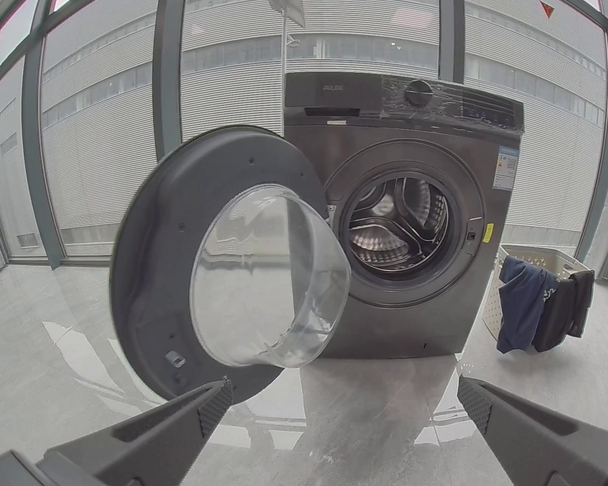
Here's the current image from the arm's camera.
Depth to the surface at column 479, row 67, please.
The surface at column 479, row 67 sits about 0.947 m away.
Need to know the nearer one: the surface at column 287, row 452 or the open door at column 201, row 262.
That's the open door at column 201, row 262.
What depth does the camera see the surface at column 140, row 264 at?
It's about 0.229 m away.
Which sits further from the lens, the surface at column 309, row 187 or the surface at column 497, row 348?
Probably the surface at column 497, row 348.
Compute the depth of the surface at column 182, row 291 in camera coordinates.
0.256 m or so.
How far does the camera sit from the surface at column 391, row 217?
0.837 m, roughly.
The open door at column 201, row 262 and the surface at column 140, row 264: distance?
0.068 m or so.
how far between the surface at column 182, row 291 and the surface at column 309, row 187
It comes to 0.294 m.
